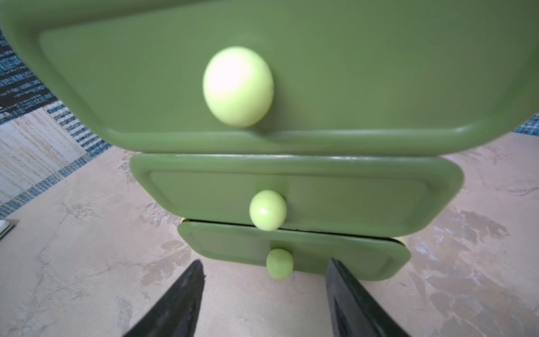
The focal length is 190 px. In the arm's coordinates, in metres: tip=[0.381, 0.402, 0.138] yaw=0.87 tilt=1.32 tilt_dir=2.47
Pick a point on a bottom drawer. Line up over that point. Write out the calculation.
Bottom drawer: at (233, 245)
Where the gripper would land: (283, 332)
Error right in the image: about -0.041 m
Error up in the image: about 0.053 m
Image right, in the arm's axes = (cos(yaw), sin(yaw)) = (cos(0.87), sin(0.87)) = (0.645, 0.764)
Image up, in the arm's axes = (-sin(yaw), cos(yaw)) = (-0.764, 0.645)
Move = error right * image right + error up * image up = -0.041 * (0.645, 0.764) + 0.053 * (-0.764, 0.645) = (-0.067, 0.003) m
Goal = tip + move = (0.381, 0.402) + (-0.067, 0.003) = (0.314, 0.405) m
Length of the move = sqrt((-0.067)^2 + 0.003^2) = 0.067 m
Lined up to begin with (within 0.02 m)? 0.067 >= 0.02, so no
